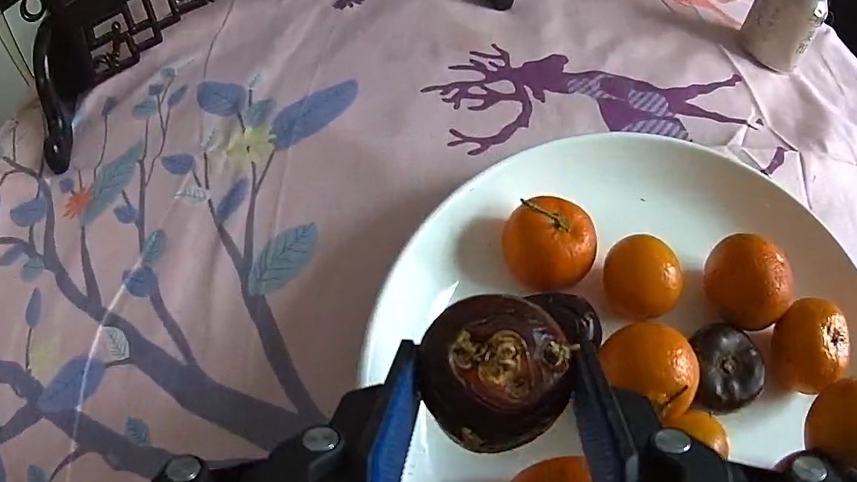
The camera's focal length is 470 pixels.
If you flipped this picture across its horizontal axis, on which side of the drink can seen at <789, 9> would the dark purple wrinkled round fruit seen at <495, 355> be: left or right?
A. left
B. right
A
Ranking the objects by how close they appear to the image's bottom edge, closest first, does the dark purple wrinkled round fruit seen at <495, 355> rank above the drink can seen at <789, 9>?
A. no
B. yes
B
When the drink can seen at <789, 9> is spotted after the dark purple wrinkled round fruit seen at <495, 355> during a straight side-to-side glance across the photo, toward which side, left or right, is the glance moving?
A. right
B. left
A
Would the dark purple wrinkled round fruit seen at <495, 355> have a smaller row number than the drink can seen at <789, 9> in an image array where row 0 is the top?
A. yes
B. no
B
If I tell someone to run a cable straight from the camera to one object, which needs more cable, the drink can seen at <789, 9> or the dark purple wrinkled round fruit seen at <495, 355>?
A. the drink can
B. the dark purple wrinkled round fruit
A
